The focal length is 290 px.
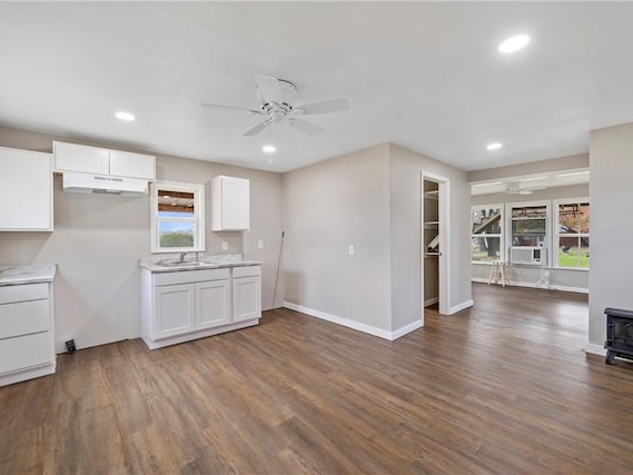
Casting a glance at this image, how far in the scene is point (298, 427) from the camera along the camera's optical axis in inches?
81.4

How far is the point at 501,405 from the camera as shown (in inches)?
93.2

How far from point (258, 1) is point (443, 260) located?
4541 millimetres

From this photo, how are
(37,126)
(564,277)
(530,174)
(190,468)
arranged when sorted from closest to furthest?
1. (190,468)
2. (37,126)
3. (530,174)
4. (564,277)

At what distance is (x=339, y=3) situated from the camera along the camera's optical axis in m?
1.51

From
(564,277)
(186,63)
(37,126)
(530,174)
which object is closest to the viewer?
(186,63)

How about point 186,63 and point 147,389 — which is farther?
point 147,389

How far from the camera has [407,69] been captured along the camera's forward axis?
212 cm

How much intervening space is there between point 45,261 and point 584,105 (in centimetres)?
569

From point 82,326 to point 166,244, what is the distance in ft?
4.51

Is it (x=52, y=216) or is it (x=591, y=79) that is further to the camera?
(x=52, y=216)

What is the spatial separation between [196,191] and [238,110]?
8.39ft

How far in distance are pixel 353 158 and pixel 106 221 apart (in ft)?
11.0

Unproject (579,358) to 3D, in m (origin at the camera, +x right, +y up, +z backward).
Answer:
(2.80, -1.30, -3.26)

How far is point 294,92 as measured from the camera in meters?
2.30

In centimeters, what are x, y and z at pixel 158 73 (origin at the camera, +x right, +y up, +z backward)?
(-115, 119, -209)

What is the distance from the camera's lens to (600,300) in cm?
336

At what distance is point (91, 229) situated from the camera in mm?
3502

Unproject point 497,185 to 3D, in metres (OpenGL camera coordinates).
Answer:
(4.27, 1.24, -7.13)

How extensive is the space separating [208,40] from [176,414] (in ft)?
8.54

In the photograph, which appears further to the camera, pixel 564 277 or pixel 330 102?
pixel 564 277

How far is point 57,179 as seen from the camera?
3268 mm

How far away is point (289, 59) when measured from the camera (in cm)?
196
